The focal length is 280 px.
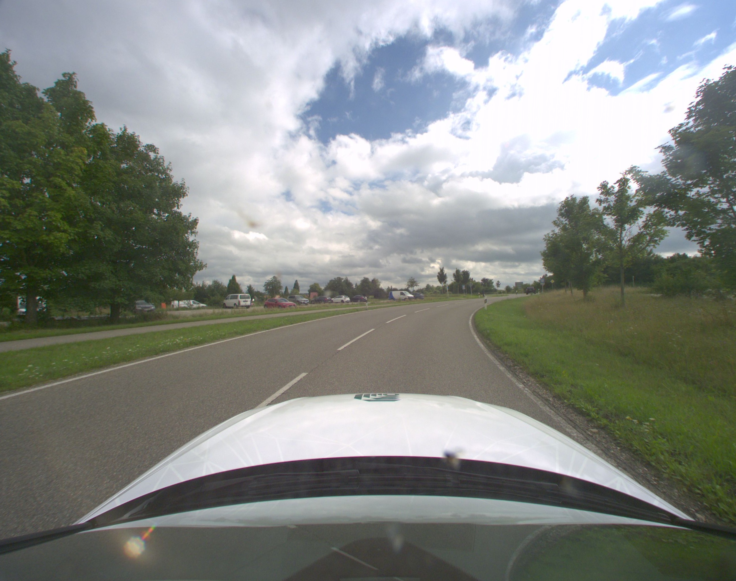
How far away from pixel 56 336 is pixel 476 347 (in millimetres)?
14397

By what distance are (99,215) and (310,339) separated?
11072 millimetres

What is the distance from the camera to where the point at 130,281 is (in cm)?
1364

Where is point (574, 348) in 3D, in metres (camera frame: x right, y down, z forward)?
(5.29, 1.55, 7.25)

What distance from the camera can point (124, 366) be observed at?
535 centimetres

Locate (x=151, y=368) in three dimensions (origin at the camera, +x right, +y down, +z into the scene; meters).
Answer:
(-4.32, 1.55, 5.38)

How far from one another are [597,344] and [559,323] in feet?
13.6

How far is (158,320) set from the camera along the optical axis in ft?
53.3

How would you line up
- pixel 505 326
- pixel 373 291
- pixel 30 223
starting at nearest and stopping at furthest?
pixel 505 326 < pixel 30 223 < pixel 373 291

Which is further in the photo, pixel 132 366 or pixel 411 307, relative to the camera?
pixel 411 307

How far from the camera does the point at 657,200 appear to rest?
8.47 metres

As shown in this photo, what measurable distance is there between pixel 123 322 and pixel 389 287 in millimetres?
61570

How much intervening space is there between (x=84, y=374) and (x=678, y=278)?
26.8m

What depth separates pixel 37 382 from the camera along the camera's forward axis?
4443 mm

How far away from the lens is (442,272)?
73.8 metres

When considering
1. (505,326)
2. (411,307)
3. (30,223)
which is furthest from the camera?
(411,307)

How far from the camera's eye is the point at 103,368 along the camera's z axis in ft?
17.4

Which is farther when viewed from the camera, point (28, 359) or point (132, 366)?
point (28, 359)

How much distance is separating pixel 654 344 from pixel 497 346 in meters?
3.50

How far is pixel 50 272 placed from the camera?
13.1 m

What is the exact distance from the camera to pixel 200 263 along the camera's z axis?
18.2 metres

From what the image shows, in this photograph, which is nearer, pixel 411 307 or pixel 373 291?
pixel 411 307

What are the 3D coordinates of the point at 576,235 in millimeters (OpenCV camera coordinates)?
(13996, -3642, 18981)
